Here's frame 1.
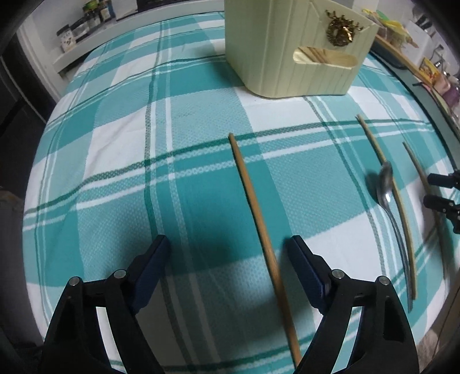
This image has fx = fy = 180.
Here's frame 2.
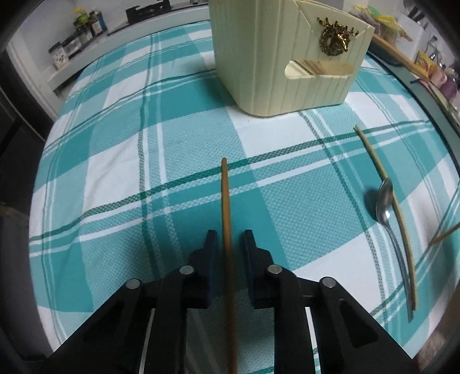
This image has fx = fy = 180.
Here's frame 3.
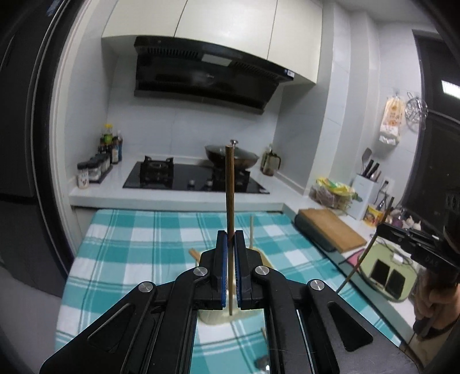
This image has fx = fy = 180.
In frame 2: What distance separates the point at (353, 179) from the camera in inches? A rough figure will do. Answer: roughly 6 inches
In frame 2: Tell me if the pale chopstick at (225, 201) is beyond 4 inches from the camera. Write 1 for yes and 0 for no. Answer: 1
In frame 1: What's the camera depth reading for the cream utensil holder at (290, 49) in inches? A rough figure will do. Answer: roughly 4 inches
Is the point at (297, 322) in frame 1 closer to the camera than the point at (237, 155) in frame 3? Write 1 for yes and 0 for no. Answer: 1
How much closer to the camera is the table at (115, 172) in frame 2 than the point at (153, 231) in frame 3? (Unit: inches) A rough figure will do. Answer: 16 inches
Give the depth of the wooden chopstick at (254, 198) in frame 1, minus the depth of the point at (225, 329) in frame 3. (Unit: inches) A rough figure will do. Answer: -7 inches
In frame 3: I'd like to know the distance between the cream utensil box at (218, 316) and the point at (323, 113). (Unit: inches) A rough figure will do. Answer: roughly 43 inches
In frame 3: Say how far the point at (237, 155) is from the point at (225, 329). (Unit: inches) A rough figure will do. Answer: roughly 32 inches
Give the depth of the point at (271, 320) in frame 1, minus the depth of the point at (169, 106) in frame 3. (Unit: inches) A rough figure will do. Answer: -37 inches
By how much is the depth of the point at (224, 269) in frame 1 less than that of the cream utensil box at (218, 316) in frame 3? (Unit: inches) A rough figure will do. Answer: 7 inches
